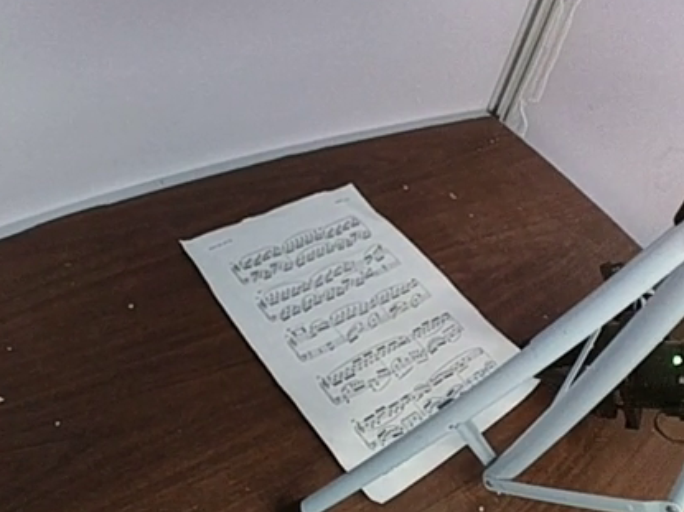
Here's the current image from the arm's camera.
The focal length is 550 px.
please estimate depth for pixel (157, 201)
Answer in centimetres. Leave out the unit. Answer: 54.3
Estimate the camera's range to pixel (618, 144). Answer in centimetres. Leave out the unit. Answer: 73.0
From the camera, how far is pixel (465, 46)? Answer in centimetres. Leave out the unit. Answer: 72.7
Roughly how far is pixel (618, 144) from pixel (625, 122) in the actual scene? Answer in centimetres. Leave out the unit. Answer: 3.4
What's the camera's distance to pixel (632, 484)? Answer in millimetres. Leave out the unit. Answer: 422
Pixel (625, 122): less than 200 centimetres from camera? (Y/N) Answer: Y
